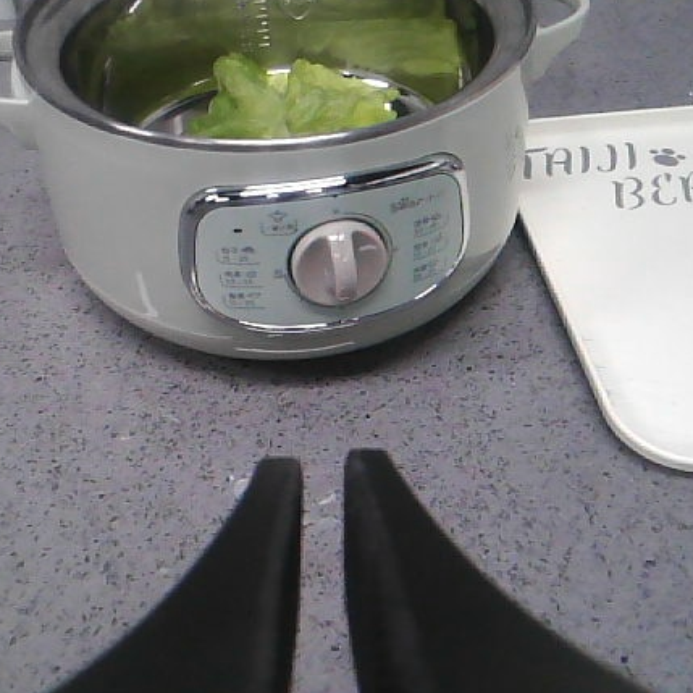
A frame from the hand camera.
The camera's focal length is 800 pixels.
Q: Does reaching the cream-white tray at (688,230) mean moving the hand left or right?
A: right
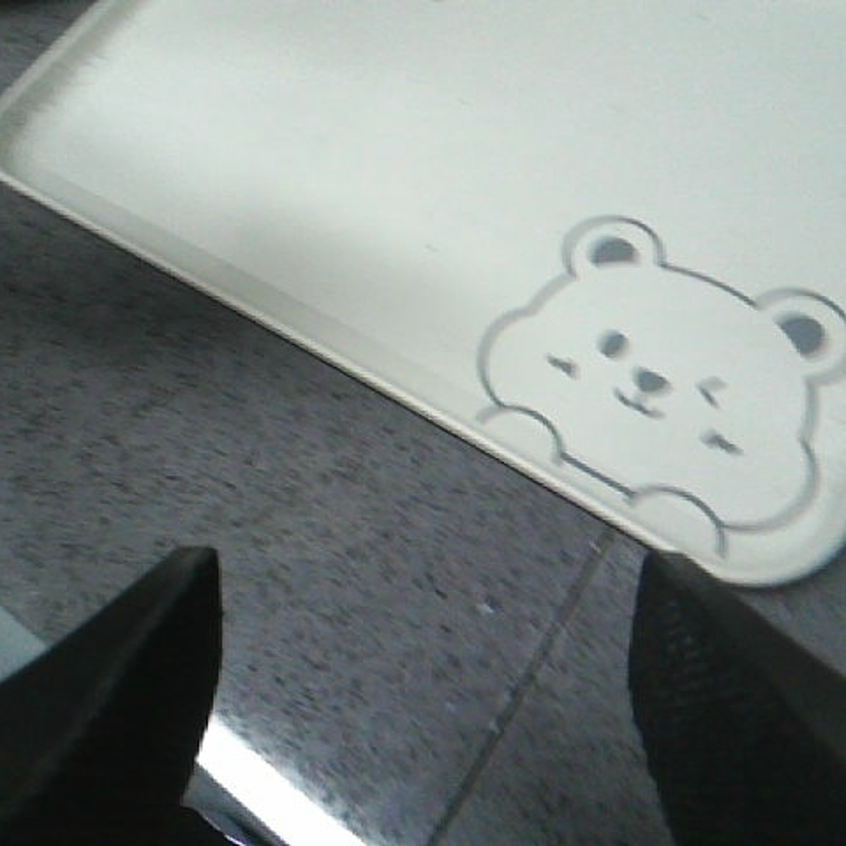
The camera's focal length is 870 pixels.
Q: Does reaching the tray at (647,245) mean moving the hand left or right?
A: right
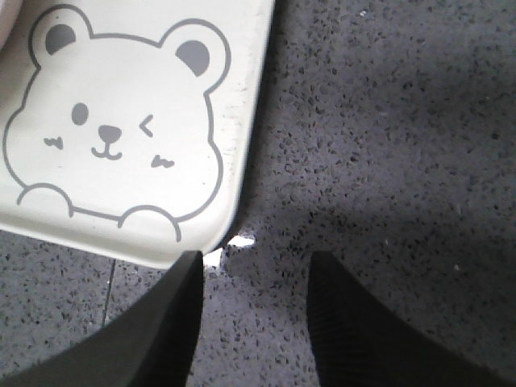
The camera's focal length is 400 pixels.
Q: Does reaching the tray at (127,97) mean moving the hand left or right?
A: left
